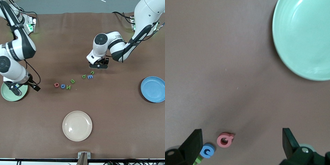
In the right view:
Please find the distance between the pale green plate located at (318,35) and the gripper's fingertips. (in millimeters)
232 mm.

